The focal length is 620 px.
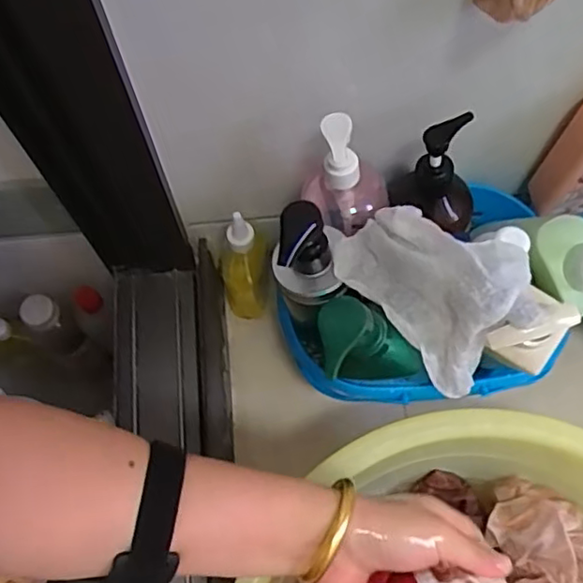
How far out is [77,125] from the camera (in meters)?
0.43

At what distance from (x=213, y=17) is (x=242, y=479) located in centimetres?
27.1

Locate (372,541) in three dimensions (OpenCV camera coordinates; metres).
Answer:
(0.046, 0.143, 0.350)

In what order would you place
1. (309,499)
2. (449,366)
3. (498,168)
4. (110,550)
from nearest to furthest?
(110,550), (309,499), (449,366), (498,168)

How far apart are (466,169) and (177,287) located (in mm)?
320

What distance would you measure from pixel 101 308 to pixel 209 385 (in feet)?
0.54

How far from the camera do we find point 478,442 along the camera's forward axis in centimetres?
47.7

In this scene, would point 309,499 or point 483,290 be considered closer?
point 309,499

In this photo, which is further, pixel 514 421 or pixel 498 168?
pixel 498 168

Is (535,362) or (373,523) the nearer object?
(373,523)

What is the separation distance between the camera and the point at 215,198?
56.2 centimetres

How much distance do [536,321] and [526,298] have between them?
0.057ft

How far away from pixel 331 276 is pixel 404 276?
6.1 cm

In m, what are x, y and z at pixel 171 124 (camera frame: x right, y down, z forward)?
(-0.087, -0.120, 0.456)

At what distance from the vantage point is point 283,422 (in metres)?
0.64

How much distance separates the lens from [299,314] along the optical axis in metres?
0.55

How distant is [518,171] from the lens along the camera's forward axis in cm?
58.1

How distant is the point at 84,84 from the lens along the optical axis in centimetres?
39.4

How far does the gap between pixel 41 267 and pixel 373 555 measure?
0.50 meters

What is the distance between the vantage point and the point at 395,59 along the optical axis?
1.416 feet

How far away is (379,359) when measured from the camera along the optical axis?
1.428ft

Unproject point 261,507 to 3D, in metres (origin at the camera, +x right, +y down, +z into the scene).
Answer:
(-0.016, 0.120, 0.340)

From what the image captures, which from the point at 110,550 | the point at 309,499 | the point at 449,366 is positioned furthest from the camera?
the point at 449,366
